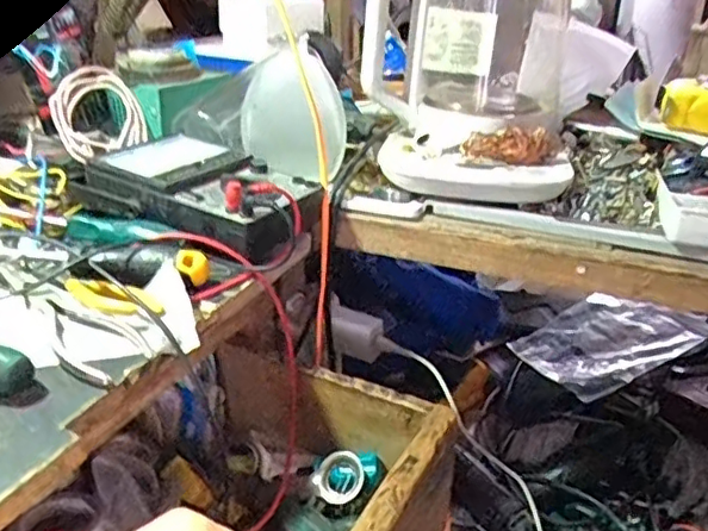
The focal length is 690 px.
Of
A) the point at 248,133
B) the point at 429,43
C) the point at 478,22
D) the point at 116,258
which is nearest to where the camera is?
the point at 116,258

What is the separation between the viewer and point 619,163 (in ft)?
2.00

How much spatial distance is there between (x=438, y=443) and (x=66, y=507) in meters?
0.27

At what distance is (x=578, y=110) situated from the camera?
2.282 feet

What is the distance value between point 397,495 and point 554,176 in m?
0.30

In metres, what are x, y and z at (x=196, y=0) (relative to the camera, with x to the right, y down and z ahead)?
(-0.234, -0.393, 1.023)

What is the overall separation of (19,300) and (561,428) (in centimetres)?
61.1

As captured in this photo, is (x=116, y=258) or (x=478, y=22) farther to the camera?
(x=478, y=22)

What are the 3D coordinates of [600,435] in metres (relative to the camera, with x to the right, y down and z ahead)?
(0.281, 0.194, 0.789)

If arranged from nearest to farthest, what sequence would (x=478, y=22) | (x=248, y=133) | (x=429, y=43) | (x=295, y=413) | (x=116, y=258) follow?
(x=116, y=258), (x=295, y=413), (x=248, y=133), (x=478, y=22), (x=429, y=43)

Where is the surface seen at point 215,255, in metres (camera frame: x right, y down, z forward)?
(-0.102, -0.007, 0.506)

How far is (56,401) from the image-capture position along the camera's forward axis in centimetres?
37.7

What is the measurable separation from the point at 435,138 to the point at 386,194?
0.268ft

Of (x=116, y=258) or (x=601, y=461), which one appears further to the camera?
(x=601, y=461)

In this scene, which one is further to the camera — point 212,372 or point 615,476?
point 615,476

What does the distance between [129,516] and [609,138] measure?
1.733 feet

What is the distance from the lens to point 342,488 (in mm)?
511

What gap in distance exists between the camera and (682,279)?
0.50m

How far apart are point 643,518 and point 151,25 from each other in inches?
30.28

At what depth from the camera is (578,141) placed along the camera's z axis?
680mm

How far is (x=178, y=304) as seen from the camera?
0.45m

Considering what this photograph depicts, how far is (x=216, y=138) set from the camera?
617mm

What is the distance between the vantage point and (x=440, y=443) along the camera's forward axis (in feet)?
1.54
